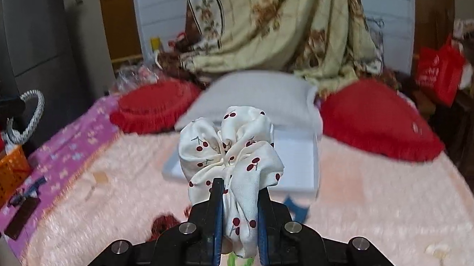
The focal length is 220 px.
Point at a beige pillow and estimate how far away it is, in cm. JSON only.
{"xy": [286, 98], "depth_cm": 59.2}
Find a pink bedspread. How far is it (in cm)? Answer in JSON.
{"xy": [407, 208], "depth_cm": 32.1}
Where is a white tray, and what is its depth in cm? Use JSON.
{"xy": [296, 147], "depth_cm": 54.9}
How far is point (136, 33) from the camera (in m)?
1.332
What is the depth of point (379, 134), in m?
0.490
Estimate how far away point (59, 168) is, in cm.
54.9
